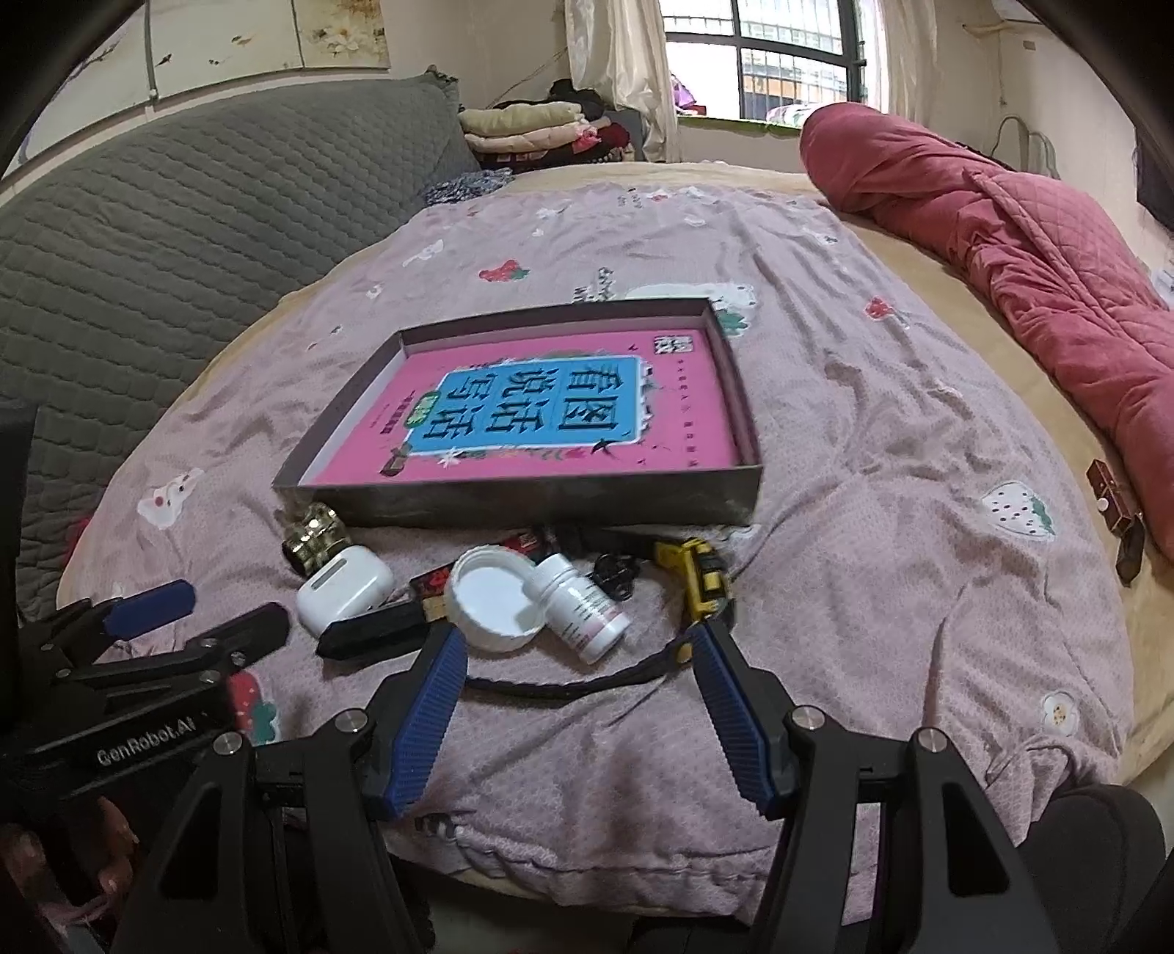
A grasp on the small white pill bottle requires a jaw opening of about 2.8 cm.
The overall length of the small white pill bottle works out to 4.9 cm.
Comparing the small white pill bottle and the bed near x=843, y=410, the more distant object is the bed.
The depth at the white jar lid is 19.7 cm.
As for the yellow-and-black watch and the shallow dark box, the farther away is the shallow dark box.
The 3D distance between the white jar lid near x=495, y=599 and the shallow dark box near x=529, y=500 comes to 5.6 cm.
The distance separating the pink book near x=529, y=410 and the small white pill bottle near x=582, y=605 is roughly 16.8 cm.
